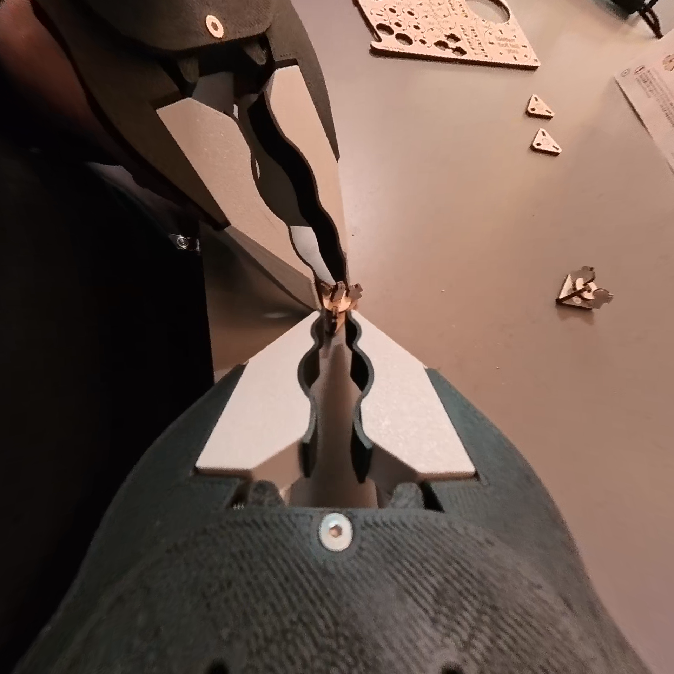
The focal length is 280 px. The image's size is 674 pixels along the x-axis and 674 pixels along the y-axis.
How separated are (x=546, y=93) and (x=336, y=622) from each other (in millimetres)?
430

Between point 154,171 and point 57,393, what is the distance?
3.84 inches

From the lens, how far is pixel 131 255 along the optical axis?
0.498 feet

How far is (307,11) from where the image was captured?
0.253 metres

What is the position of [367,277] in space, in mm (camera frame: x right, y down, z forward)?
(19, -38, 181)

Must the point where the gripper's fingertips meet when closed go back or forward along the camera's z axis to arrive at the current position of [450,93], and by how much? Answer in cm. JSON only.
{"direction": "forward", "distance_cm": 10.3}

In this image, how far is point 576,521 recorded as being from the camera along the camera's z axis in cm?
15.7

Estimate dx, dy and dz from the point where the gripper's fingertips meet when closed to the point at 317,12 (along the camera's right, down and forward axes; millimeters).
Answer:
(-18, -279, 103)

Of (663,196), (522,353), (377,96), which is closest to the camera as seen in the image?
(522,353)

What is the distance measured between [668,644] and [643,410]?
4.80 inches

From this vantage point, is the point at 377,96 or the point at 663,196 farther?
the point at 663,196

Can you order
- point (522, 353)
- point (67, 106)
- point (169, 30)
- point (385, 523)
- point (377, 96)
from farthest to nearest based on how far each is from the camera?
point (377, 96) > point (522, 353) > point (67, 106) > point (169, 30) > point (385, 523)

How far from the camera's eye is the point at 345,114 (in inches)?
8.77

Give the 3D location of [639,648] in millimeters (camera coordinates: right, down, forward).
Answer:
(152, 157, 142)

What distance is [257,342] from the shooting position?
0.512 ft

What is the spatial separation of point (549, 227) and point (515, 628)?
268 millimetres

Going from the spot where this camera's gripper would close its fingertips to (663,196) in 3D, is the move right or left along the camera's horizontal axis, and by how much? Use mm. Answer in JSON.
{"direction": "right", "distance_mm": 306}

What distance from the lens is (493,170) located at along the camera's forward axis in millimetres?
234

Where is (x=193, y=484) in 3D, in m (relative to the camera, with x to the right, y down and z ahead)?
(-0.031, 0.032, 0.061)

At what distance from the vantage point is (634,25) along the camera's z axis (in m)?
0.368

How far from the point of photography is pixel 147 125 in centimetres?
9.3

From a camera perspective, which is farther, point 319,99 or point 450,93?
point 450,93

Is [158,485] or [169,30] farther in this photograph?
[169,30]

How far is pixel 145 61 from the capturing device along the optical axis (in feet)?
0.298

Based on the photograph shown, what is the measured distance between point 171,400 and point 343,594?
0.130 m

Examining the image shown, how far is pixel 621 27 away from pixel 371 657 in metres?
0.648

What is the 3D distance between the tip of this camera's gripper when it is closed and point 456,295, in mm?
89
